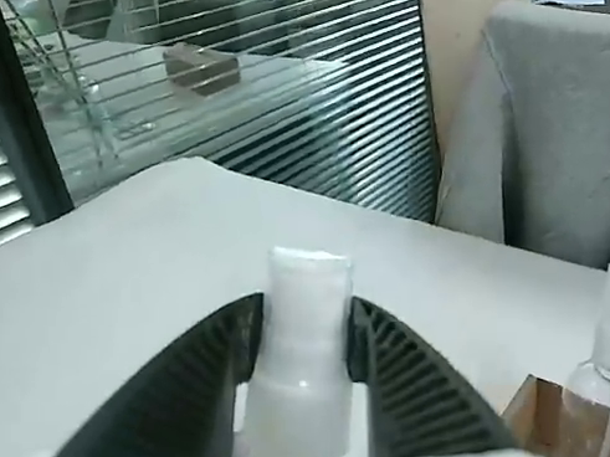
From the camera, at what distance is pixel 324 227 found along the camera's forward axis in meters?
0.540

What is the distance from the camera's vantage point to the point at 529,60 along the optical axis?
428 millimetres

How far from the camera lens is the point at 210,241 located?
545 mm

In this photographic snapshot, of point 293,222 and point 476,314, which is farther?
point 293,222

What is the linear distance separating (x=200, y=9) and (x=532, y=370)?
24.88 inches

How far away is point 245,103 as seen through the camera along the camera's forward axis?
0.863 meters

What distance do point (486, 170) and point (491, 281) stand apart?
11.6 centimetres

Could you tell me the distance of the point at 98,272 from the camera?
52.4 centimetres

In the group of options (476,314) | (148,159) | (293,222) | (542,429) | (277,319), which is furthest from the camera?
(148,159)

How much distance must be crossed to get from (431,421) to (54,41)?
0.673 meters

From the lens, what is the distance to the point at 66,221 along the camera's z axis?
2.017 feet

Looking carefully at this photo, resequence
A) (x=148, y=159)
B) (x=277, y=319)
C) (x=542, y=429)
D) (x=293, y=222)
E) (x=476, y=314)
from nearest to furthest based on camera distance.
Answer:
(x=277, y=319) < (x=542, y=429) < (x=476, y=314) < (x=293, y=222) < (x=148, y=159)

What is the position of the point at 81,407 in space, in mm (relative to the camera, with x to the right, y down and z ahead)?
(-151, 122, 389)

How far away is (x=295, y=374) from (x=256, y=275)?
0.362 m

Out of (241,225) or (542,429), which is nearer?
(542,429)

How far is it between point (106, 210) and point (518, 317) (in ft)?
1.454

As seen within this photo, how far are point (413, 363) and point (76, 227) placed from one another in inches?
22.16

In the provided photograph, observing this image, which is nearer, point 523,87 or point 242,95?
point 523,87

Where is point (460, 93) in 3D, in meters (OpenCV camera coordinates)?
(0.140, -0.121, 0.498)

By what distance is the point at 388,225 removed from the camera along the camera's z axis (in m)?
0.527

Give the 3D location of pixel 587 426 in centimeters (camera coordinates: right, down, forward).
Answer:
(12.1, 8.5, 23.7)

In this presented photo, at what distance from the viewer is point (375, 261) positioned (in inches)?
19.04

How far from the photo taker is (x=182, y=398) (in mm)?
93
